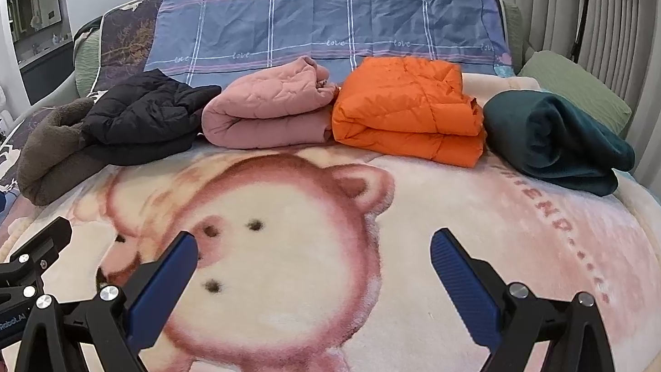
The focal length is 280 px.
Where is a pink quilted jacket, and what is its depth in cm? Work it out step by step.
Pixel: (283, 105)
Edge pixels: (203, 109), (335, 97)
Apparent size = sqrt((335 - 203)^2 + (109 - 97)^2) = 133 px
Actual size ≈ 21.5 cm
Distance = focal length * actual size / apparent size = 280 * 21.5 / 133 = 45.3 cm
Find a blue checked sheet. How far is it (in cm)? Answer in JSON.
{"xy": [219, 31], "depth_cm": 101.3}
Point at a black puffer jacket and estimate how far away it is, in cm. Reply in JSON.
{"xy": [146, 117], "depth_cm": 39.4}
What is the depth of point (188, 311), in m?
0.22
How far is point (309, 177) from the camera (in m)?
0.37
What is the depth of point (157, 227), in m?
0.31
